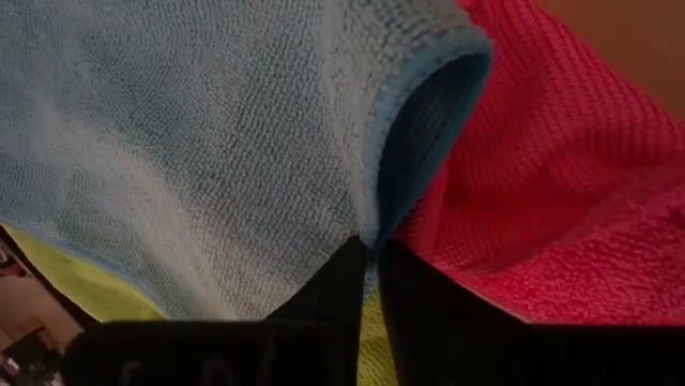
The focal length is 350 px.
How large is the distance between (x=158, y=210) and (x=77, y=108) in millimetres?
59

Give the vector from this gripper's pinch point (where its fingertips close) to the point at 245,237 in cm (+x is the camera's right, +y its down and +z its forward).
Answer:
(-5.0, -0.3, 3.0)

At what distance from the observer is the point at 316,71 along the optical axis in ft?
0.35

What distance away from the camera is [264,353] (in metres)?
0.04

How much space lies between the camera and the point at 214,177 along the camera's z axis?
0.448 feet

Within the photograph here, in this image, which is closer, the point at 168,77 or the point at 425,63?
the point at 425,63

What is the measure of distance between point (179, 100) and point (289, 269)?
7.9 cm

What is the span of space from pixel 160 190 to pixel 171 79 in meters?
0.05

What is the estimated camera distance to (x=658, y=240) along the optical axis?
8.2 centimetres

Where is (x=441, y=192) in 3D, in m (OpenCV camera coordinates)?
(0.029, -0.001, 0.103)

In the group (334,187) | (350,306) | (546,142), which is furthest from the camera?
(334,187)

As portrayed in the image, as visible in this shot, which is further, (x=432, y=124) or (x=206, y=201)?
(x=206, y=201)

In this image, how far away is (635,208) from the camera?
0.08 m

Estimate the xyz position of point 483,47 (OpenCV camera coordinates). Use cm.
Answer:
(3.1, -3.3, 7.7)

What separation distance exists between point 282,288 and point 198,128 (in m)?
0.07

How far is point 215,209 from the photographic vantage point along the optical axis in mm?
141

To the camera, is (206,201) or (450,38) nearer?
(450,38)

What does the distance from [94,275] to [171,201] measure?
4.63 inches

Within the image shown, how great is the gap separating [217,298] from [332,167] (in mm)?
92

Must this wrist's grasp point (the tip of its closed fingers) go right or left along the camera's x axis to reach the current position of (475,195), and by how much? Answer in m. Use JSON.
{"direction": "right", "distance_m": 0.027}

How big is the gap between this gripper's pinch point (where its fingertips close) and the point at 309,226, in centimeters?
2.9

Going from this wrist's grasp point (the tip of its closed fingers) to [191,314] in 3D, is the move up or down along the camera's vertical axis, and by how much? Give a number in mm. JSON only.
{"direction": "down", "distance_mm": 45}

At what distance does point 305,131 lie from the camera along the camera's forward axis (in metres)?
0.12

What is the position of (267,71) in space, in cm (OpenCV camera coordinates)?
(-2.6, -4.2, 11.5)

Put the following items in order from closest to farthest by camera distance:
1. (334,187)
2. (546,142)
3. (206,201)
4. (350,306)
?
(350,306)
(546,142)
(334,187)
(206,201)

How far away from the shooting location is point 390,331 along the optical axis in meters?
0.09

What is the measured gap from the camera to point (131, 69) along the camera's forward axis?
139mm
